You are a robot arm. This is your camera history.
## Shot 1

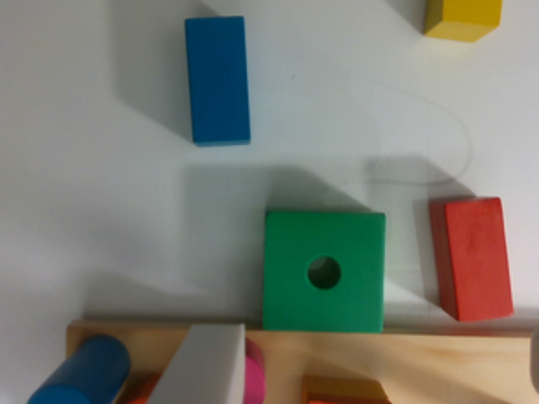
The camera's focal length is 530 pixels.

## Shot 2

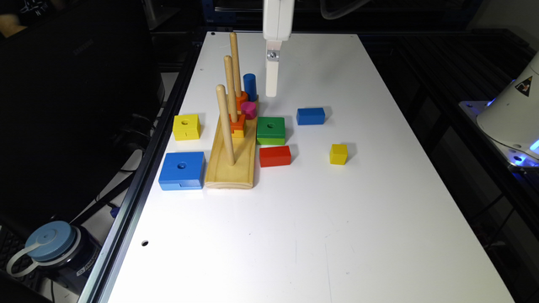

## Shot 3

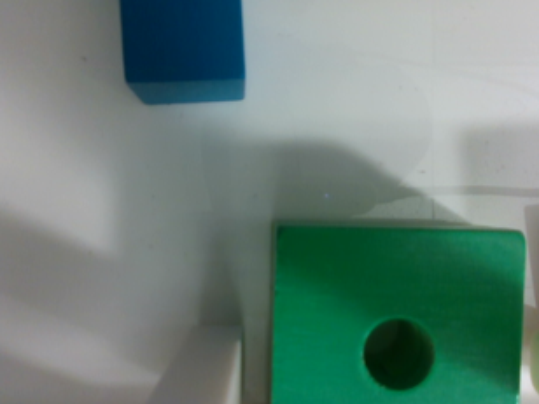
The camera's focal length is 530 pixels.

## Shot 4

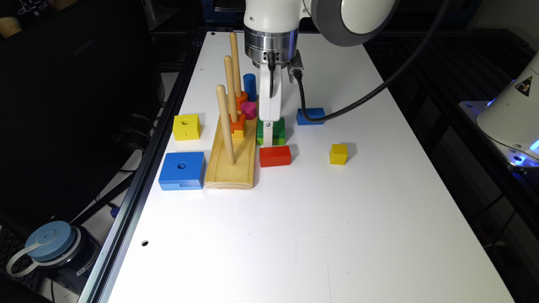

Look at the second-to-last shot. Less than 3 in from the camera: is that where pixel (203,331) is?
No.
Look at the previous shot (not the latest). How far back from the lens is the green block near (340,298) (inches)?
5.0
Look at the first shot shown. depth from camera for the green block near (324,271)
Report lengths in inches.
11.5
